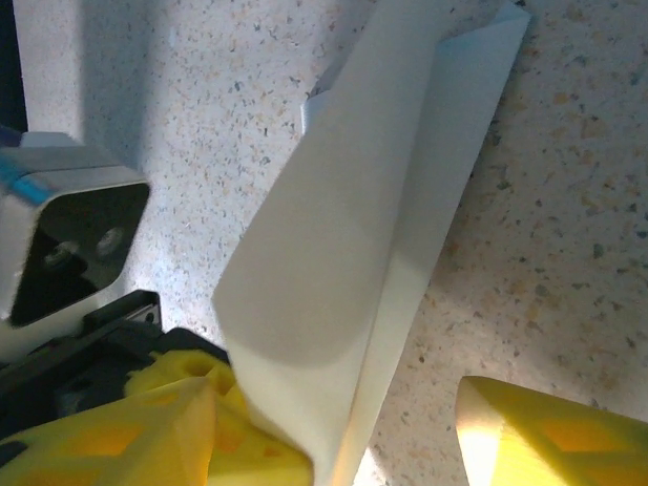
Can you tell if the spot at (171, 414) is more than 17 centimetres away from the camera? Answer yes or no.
No.
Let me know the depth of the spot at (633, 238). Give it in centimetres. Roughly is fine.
9 centimetres.
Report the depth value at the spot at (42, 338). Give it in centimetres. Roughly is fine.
15 centimetres.
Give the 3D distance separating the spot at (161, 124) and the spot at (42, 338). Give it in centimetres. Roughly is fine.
15 centimetres.
